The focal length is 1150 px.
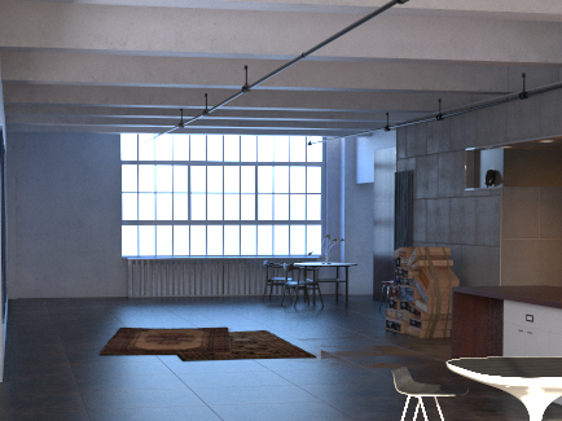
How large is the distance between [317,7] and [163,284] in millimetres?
15970

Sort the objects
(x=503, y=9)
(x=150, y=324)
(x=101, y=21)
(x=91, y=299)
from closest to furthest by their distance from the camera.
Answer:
(x=503, y=9) → (x=101, y=21) → (x=150, y=324) → (x=91, y=299)

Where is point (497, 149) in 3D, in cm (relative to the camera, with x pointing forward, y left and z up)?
(1605, -300, 83)

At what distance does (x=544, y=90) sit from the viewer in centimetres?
1420

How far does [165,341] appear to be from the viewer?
15.6m

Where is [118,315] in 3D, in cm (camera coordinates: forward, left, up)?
(2019, 288, -186)

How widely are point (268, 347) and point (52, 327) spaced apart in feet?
15.0

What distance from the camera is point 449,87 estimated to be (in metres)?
16.0

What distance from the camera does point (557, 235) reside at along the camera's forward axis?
623 inches

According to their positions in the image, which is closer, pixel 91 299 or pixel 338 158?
pixel 91 299

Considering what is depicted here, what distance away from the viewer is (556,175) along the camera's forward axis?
16048mm

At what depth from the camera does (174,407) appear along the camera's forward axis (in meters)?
10.3

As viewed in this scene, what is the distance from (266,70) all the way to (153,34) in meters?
3.43

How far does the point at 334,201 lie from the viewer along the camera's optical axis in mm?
26190

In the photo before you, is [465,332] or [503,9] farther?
[465,332]

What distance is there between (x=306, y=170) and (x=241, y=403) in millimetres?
15891

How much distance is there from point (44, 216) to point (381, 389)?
14.7 meters

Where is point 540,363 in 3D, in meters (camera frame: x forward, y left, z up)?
(6.04, -1.37, -0.81)

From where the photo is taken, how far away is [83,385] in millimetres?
11634

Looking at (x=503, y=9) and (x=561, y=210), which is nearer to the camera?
(x=503, y=9)

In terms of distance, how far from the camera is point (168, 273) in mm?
25091

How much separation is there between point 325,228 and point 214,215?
259cm

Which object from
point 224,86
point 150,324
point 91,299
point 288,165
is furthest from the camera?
point 288,165
